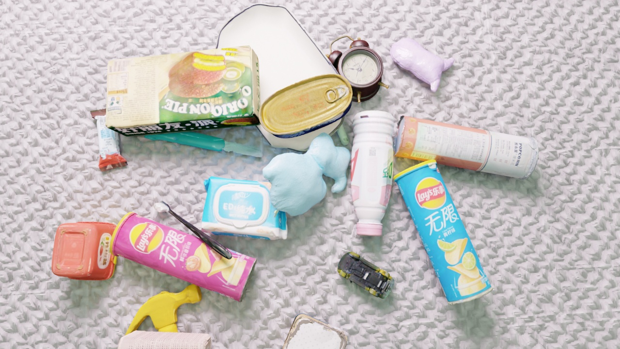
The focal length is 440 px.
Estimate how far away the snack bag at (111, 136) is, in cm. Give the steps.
Edge pixels: (98, 109), (113, 168)
Physical span across the view ≈ 10.1 cm
Span in the image = √((113 − 98)² + (168 − 109)²) = 61 px
Depth = focal length × physical span / span in the image = 440 × 10.1 / 61 = 72.9 cm
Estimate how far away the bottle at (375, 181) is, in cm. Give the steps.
Edge pixels: (373, 110), (369, 235)
Physical span across the view ≈ 20.2 cm
Span in the image = √((373 − 369)² + (235 − 110)²) = 125 px
Depth = focal length × physical span / span in the image = 440 × 20.2 / 125 = 71.1 cm
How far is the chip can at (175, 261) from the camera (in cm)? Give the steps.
Edge pixels: (114, 230), (248, 280)
Physical span across the view ≈ 21.8 cm
Span in the image = √((248 − 114)² + (280 − 230)²) = 143 px
Depth = focal length × physical span / span in the image = 440 × 21.8 / 143 = 67.1 cm
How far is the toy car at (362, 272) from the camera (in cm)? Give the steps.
Edge pixels: (340, 259), (390, 290)
Physical span across the view ≈ 9.3 cm
Span in the image = √((390 − 340)² + (290 − 259)²) = 59 px
Depth = focal length × physical span / span in the image = 440 × 9.3 / 59 = 69.4 cm
